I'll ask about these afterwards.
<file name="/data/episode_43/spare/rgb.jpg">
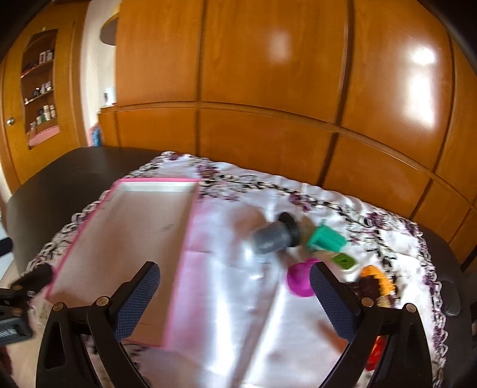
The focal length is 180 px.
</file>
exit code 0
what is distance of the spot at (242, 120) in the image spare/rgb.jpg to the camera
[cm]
45.3

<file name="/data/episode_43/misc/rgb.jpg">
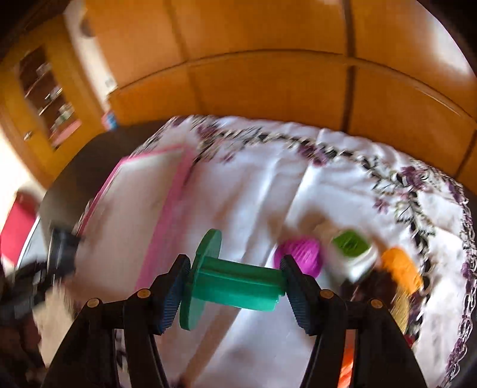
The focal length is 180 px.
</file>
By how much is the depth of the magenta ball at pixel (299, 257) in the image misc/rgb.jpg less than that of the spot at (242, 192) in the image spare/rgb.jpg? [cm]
22.2

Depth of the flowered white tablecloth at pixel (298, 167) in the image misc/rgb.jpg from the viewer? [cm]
27.0

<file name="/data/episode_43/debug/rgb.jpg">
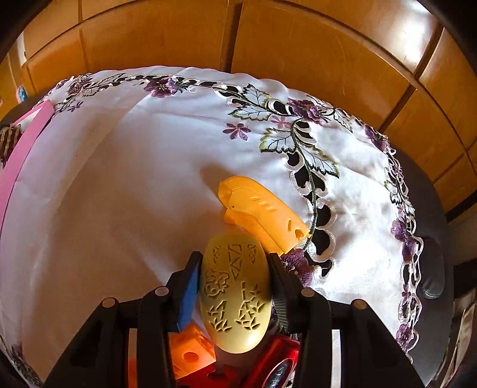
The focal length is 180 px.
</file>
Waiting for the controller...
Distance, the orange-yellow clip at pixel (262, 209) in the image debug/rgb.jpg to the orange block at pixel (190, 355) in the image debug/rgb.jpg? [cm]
9.8

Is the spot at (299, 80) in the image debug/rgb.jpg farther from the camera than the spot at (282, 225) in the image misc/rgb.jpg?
yes

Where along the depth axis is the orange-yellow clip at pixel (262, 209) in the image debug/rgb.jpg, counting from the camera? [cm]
11.8

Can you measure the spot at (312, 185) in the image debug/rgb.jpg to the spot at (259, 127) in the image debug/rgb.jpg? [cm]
8.6

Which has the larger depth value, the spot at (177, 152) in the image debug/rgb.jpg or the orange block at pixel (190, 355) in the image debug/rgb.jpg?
spot at (177, 152) in the image debug/rgb.jpg

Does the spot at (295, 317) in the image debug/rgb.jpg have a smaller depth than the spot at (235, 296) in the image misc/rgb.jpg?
yes

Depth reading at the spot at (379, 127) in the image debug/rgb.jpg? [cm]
30.5

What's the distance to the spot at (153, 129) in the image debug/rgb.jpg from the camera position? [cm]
16.6

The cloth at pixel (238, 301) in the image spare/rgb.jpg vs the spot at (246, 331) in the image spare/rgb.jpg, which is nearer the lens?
spot at (246, 331) in the image spare/rgb.jpg

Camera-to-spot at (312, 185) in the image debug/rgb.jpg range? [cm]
16.6

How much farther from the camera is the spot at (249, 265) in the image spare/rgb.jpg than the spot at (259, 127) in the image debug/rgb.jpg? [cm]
5.9

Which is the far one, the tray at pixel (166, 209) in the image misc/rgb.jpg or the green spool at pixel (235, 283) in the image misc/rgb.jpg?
tray

